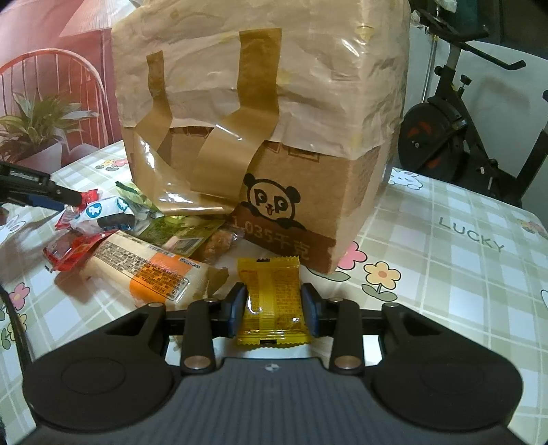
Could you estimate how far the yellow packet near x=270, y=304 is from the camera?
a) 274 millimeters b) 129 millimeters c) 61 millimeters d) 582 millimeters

b

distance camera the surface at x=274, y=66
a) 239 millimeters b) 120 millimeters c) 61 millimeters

b

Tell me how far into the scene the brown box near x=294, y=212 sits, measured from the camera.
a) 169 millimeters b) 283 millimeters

a

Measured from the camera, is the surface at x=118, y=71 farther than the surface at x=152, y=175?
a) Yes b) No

a

